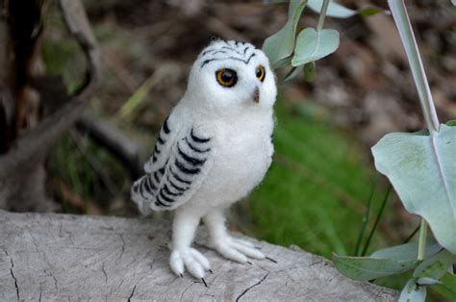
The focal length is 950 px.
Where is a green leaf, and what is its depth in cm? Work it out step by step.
Position in the image: (371, 266)
Opposite edges: (336, 266), (415, 266)
Size in the image = 415 - 336 = 79 px
Real size: about 4.8 cm
Distance from the camera = focal length * real size / size in the image = 950 * 4.8 / 79 = 57.7 cm
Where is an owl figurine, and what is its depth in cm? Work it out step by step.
Position in the image: (212, 151)
Opposite edges: (179, 274), (242, 43)
Size in the image = sqrt((242 - 179)^2 + (274 - 43)^2) = 239 px
Real size: about 15.2 cm
Distance from the camera = focal length * real size / size in the image = 950 * 15.2 / 239 = 60.4 cm
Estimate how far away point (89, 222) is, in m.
0.676
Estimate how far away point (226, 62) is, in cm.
58.6
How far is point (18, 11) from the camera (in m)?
0.773
